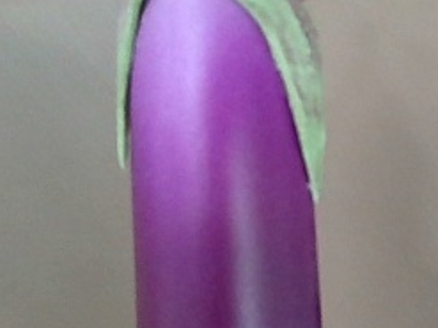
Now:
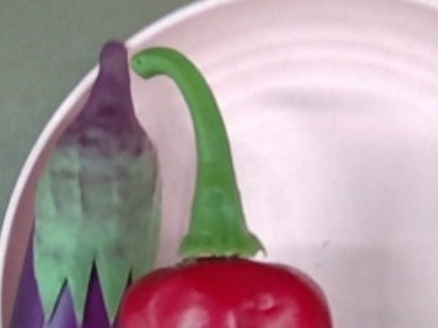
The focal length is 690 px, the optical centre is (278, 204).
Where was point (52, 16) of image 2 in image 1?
out of view
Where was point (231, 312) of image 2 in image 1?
out of view
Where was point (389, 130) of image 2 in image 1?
out of view
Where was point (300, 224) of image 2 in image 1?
out of view
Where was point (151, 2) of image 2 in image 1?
out of view
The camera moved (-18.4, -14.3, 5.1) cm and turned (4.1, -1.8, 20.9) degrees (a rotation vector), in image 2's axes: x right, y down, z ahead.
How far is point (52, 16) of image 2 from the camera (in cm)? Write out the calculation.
Match in image 1: out of view, so can't triangulate
Estimated depth ≈ 23.8 cm
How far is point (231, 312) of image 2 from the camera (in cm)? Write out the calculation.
Match in image 1: out of view, so can't triangulate
Estimated depth ≈ 12.4 cm
